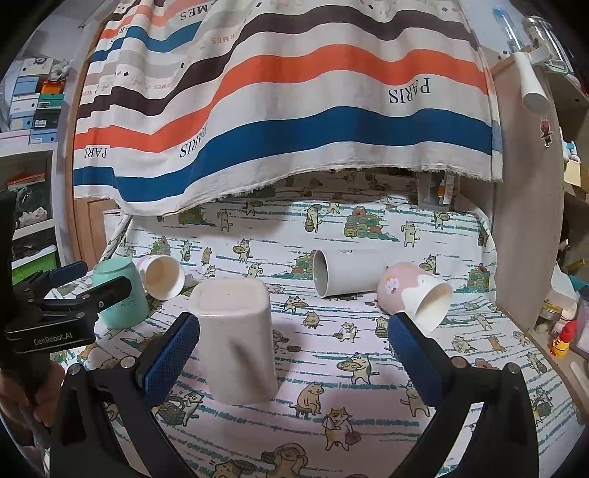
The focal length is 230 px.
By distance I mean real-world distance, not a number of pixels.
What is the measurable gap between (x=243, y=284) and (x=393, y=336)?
129 mm

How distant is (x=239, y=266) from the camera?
1.574 feet

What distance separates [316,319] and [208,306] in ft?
0.646

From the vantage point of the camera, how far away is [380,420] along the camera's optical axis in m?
0.143

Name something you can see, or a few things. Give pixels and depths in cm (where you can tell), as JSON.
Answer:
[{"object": "beige squarish cup", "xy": [236, 338], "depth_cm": 14.9}, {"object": "mint green mug", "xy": [130, 312], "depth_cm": 25.7}, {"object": "pink cup", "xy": [412, 291], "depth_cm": 25.4}, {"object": "wooden panel", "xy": [526, 221]}, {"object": "white cup", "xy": [162, 278], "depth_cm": 36.1}, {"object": "grey-white cup", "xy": [350, 272], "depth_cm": 34.9}]

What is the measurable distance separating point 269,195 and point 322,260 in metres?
0.231

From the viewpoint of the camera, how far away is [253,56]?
298 millimetres

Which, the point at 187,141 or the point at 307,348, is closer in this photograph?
the point at 307,348

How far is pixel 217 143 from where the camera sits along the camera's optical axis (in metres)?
0.344

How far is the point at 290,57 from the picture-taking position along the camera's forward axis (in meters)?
0.324

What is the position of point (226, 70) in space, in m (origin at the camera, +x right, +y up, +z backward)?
(-0.135, 0.356, -0.332)

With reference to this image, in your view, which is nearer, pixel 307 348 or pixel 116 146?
pixel 307 348

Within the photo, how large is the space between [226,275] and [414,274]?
1.183ft

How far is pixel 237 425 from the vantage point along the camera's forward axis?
144mm

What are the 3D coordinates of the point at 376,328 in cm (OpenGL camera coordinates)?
(11.2, -11.0, -28.2)

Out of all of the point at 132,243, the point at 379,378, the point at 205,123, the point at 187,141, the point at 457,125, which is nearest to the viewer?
the point at 379,378

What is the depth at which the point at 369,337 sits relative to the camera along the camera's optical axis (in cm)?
26.4

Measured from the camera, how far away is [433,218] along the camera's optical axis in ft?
1.277
